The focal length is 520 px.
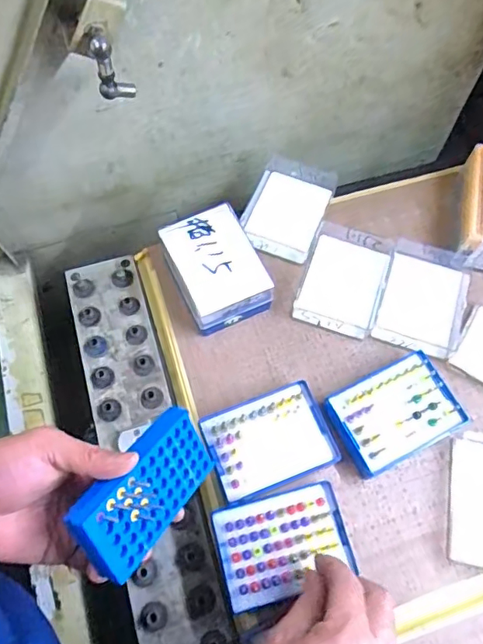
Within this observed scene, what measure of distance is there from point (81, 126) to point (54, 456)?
13.02 inches

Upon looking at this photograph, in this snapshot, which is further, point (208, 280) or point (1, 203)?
point (1, 203)

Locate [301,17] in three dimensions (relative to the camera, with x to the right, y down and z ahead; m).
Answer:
(0.055, -0.278, 0.472)

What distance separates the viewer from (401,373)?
47.7 cm

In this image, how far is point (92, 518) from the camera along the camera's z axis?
319mm

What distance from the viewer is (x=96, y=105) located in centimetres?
49.1

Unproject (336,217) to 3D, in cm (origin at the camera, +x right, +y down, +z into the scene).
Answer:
(10.8, -11.9, 58.9)

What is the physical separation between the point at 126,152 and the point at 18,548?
0.40 m

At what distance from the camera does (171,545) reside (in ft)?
1.52

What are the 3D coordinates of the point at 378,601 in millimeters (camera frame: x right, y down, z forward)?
(93, 190, 352)

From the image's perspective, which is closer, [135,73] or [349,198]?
[135,73]

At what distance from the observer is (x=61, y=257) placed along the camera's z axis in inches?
27.01

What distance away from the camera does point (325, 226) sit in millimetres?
555

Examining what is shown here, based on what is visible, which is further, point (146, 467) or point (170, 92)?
point (170, 92)

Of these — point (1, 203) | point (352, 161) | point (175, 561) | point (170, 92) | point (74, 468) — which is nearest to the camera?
point (74, 468)

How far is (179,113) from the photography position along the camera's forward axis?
53.5 cm

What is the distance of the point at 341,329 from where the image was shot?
0.52m

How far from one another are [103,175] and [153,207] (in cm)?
8.4

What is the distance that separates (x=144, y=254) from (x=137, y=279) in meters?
0.03

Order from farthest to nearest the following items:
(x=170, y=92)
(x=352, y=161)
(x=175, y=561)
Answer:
(x=352, y=161), (x=170, y=92), (x=175, y=561)

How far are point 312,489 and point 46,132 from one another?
41.9 centimetres

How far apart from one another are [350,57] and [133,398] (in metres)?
0.41

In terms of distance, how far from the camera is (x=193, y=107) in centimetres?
53.2
